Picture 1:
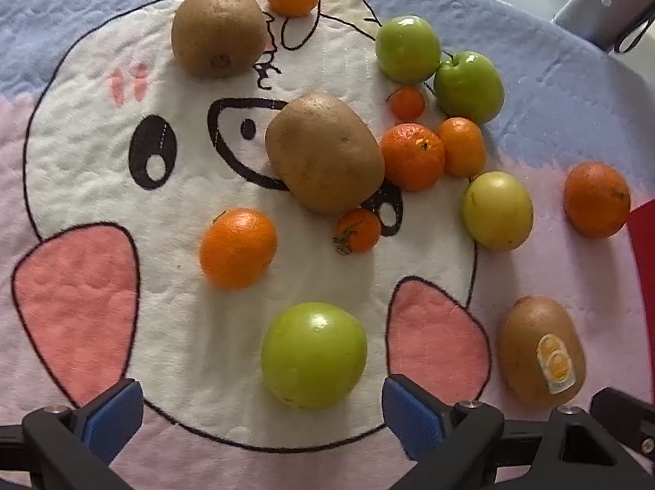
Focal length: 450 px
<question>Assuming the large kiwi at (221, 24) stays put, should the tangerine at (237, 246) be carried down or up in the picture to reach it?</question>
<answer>up</answer>
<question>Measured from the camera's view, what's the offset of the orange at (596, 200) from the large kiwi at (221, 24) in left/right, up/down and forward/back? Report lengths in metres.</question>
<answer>0.258 m right, 0.091 m down, 0.021 m forward</answer>
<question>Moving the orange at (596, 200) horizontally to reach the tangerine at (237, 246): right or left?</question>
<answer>left</answer>
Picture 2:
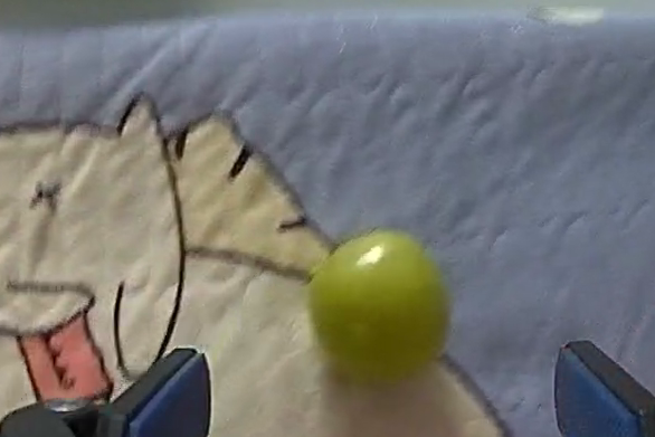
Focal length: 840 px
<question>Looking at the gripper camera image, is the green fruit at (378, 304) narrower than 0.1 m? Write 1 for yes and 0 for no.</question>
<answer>1</answer>
